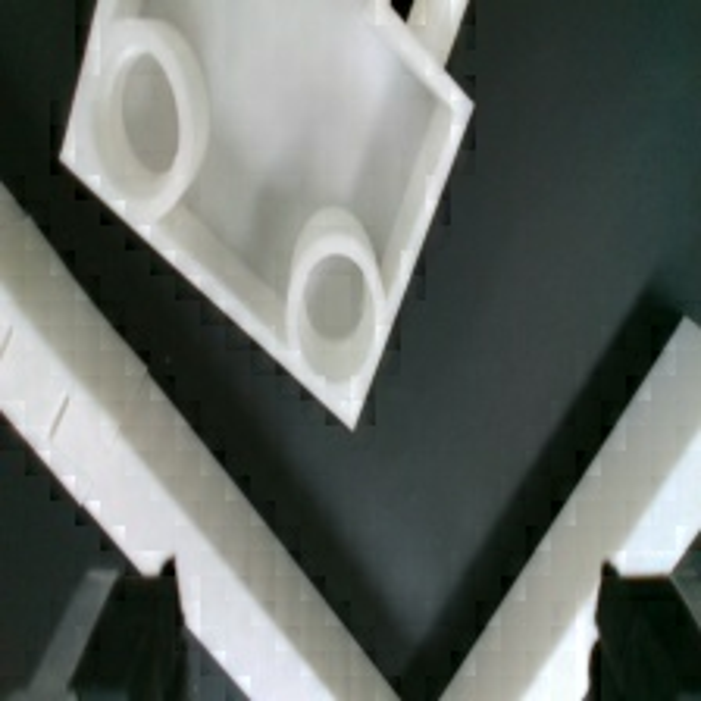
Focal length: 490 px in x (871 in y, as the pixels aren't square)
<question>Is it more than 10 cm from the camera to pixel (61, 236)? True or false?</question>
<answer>true</answer>
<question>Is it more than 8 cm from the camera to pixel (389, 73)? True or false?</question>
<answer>true</answer>
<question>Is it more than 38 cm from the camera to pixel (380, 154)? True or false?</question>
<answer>false</answer>
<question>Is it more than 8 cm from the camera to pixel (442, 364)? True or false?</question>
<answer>true</answer>
